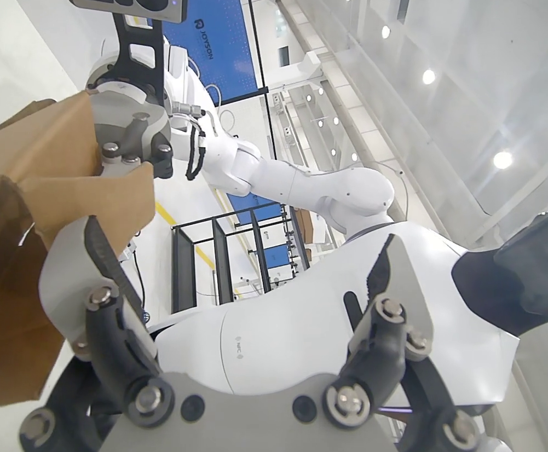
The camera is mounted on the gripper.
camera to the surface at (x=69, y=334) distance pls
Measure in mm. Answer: 67
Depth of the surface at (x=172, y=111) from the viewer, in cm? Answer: 23.9
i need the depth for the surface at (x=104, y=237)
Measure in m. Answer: 0.094
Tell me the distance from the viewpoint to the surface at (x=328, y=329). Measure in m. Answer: 0.406
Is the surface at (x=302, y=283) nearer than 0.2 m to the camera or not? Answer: no
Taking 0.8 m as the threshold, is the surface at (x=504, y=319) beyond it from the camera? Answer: no
